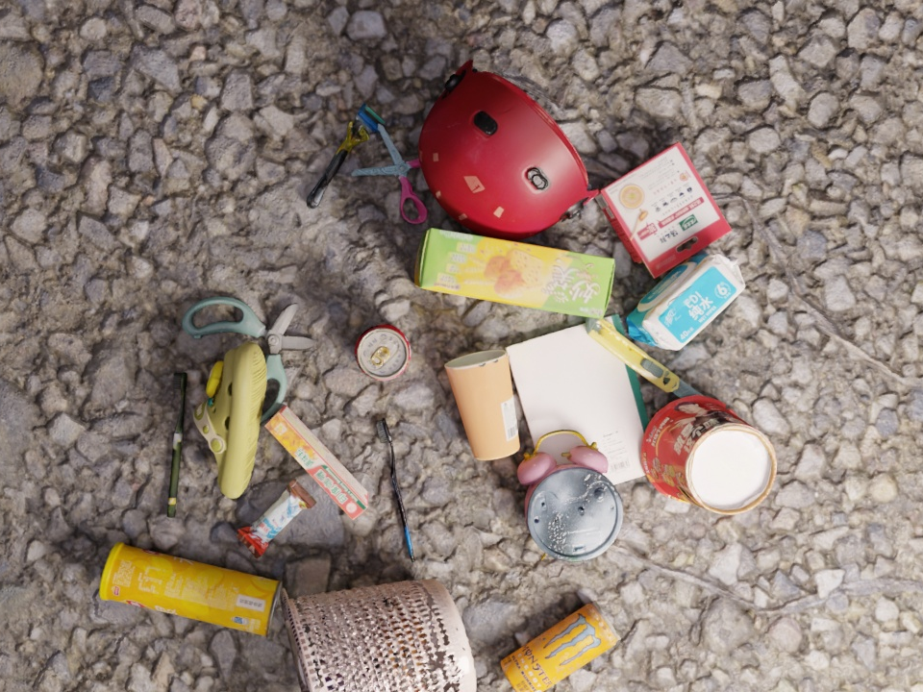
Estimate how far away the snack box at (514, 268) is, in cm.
102.7
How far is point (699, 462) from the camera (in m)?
1.006
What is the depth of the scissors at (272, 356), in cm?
110.3
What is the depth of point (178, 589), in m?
1.055
